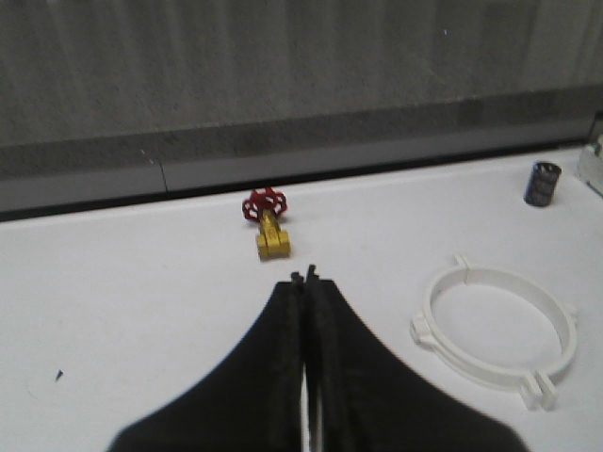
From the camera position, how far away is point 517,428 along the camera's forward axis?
1.125ft

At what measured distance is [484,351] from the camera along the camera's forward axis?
1.301 feet

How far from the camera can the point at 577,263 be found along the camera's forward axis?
48.3cm

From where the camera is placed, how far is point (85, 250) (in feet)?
1.678

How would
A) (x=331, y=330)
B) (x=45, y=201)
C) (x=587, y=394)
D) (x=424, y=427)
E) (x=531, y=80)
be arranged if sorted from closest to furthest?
(x=424, y=427), (x=331, y=330), (x=587, y=394), (x=45, y=201), (x=531, y=80)

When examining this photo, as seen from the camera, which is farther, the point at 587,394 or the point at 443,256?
the point at 443,256

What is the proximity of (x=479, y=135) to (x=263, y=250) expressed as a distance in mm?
344

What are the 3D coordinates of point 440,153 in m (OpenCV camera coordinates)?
(0.189, -0.071, 0.634)

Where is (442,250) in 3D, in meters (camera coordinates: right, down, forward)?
(0.152, 0.049, 0.503)

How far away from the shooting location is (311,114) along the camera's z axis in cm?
55.5

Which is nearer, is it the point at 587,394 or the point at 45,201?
the point at 587,394

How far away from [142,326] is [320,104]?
0.328 metres

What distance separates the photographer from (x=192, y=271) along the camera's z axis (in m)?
0.481

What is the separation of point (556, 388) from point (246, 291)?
278mm

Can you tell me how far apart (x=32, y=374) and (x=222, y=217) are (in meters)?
0.245

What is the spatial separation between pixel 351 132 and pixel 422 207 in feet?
0.419

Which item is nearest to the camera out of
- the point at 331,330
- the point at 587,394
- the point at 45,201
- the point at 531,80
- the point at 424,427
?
the point at 424,427

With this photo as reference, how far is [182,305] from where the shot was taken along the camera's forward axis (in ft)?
1.458

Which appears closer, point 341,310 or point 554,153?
point 341,310

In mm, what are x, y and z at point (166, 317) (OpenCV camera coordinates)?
(-127, 105, 432)

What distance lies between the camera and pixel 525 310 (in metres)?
0.433

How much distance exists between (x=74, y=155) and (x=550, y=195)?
54.7 centimetres

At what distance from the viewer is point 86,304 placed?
0.447 m
